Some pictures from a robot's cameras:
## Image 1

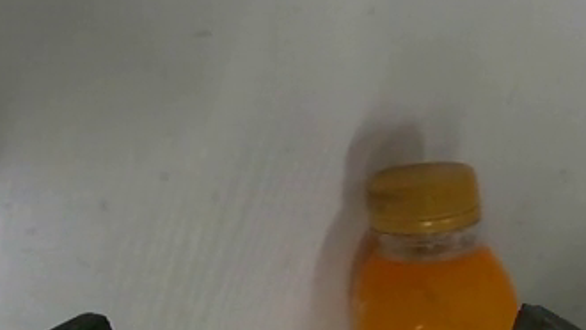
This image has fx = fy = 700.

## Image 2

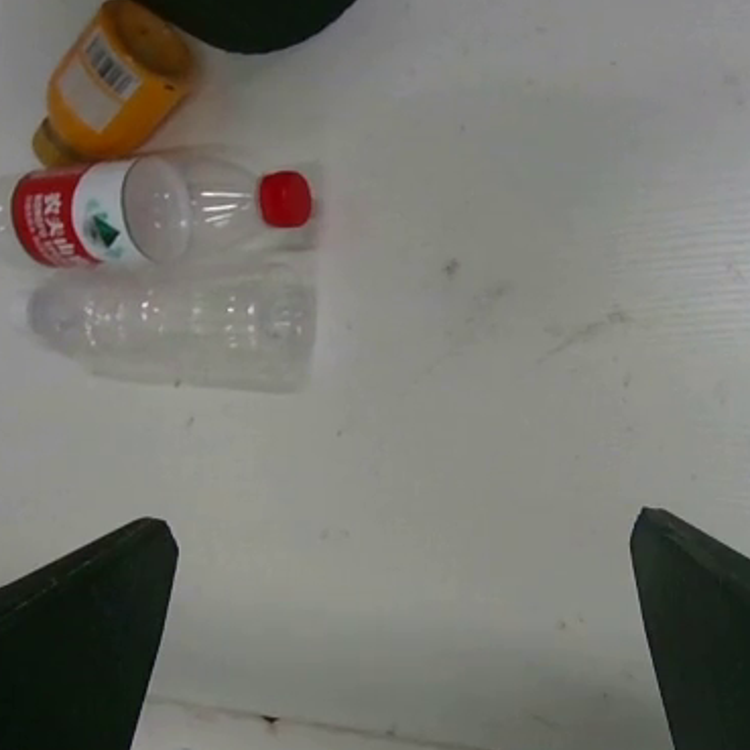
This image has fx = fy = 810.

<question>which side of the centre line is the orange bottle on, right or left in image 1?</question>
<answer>right</answer>
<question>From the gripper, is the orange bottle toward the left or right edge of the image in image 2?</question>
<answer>left</answer>
